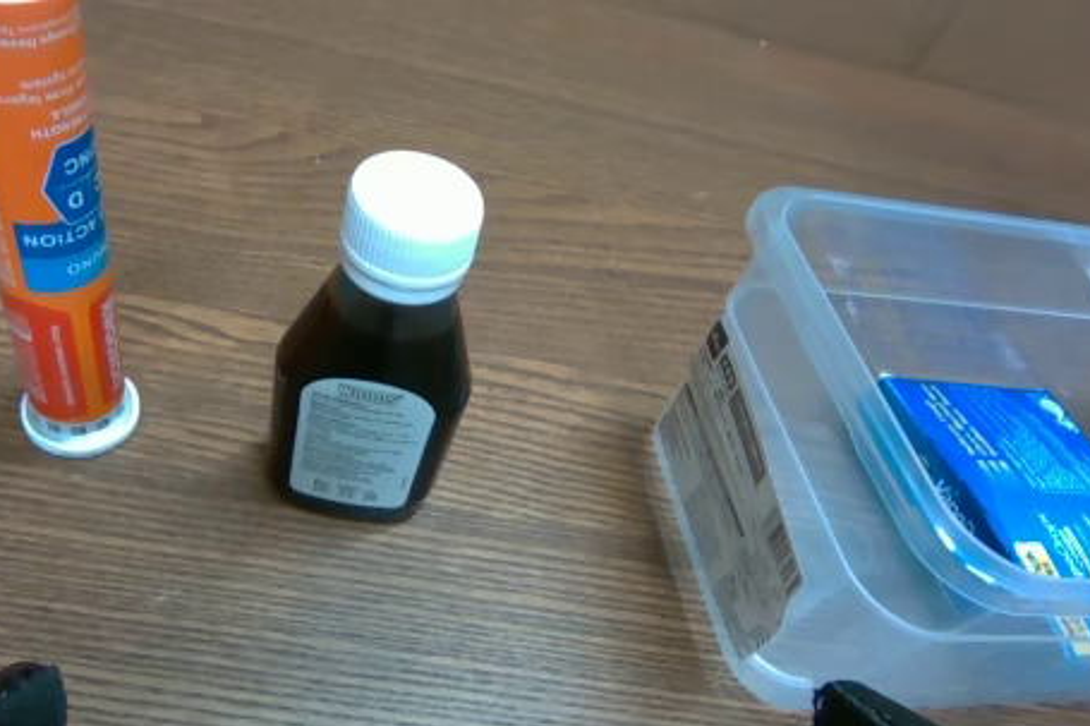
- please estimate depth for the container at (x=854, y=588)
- It's roughly 173 millimetres from the lens.
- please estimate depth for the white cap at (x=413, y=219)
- It's roughly 159 millimetres from the lens.
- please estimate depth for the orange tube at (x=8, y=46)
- It's roughly 140 millimetres from the lens.
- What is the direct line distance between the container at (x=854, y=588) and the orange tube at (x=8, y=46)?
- About 203 millimetres, straight-line.
